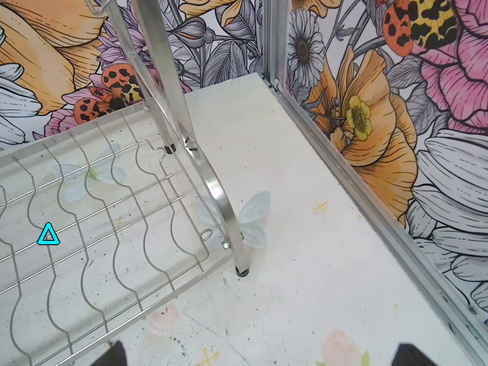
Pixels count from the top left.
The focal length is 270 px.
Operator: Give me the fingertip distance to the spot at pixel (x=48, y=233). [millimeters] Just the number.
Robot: 399
